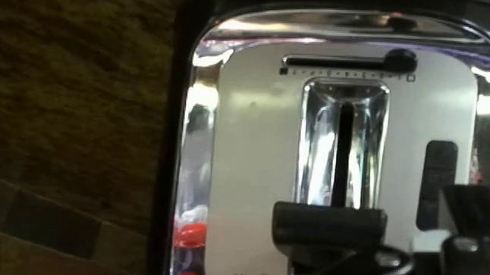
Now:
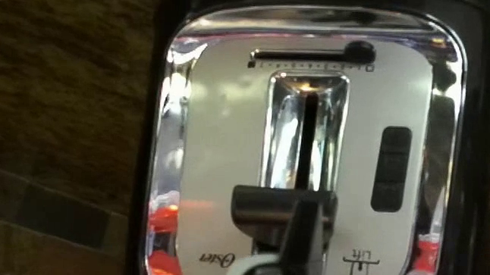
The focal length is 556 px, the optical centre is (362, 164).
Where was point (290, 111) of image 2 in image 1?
[326, 122]
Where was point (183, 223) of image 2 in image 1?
[211, 240]
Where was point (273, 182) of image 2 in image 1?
[310, 199]
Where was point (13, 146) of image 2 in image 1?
[4, 151]
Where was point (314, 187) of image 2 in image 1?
[354, 204]
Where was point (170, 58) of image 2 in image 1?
[195, 62]
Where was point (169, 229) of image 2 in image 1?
[197, 247]
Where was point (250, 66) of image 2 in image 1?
[282, 72]
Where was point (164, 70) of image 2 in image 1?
[189, 75]
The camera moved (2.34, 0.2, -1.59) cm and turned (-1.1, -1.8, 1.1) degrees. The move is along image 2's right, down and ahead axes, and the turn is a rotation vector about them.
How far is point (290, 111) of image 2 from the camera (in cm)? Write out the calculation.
Match in image 1: (326, 122)
Lens distortion: small
Corrected for the turn = (326, 122) rotated by (1.1, 1.8, -1.1) degrees = (343, 112)
Disparity in x = 343 - 290 = 53 px
Pixels from centre = 343 - 362 = -19 px
Depth = (focal length * move right - pixels from centre * move ahead) / disparity = (556 * 2.34 - (-19) * (-1.59)) / 53 = (1301.04 - 30.21) / 53 = 1270.83 / 53 = 24.0 cm
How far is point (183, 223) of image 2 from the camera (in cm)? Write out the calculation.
Match in image 1: (211, 240)
Lens distortion: small
Corrected for the turn = (211, 240) rotated by (1.1, 1.8, -1.1) degrees = (231, 231)
Disparity in x = 231 - 183 = 48 px
Pixels from centre = 231 - 362 = -131 px
Depth = (focal length * move right - pixels from centre * move ahead) / disparity = (556 * 2.34 - (-131) * (-1.59)) / 48 = (1301.04 - 208.29) / 48 = 1092.75 / 48 = 22.8 cm
